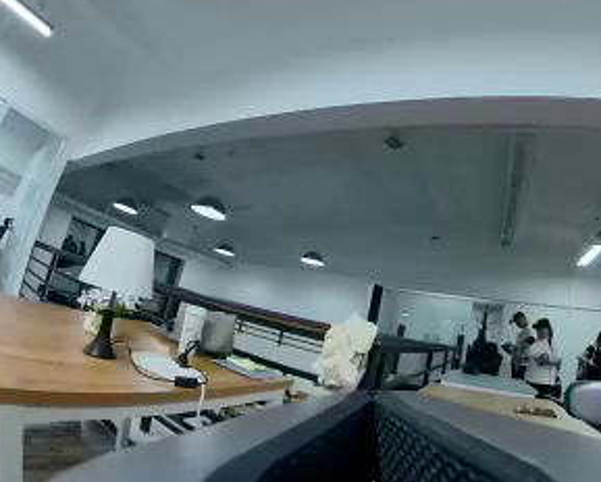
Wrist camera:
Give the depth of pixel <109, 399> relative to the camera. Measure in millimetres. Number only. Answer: 616
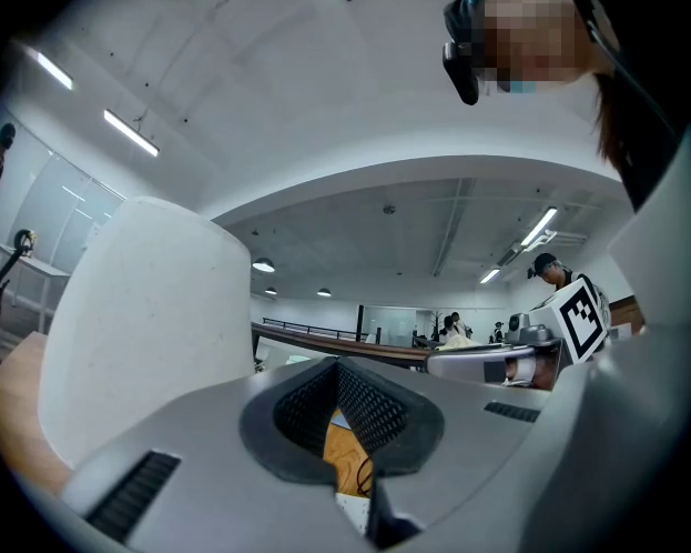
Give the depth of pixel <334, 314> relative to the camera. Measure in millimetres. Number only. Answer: 5853
